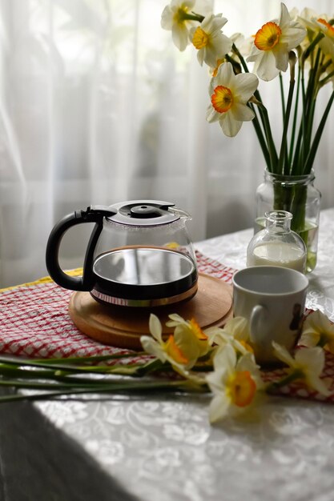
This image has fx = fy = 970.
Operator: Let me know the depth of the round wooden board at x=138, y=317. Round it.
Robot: The round wooden board at x=138, y=317 sits about 128 cm away.
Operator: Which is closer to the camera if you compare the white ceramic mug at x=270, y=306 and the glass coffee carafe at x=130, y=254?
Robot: The white ceramic mug, it seems.
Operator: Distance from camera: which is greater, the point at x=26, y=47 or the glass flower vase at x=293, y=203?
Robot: I'd go with the point at x=26, y=47.
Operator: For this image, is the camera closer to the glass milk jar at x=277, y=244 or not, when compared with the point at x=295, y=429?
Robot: no
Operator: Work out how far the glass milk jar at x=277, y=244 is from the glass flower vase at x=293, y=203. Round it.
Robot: I'd say 9 cm.
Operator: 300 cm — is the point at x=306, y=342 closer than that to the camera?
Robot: yes
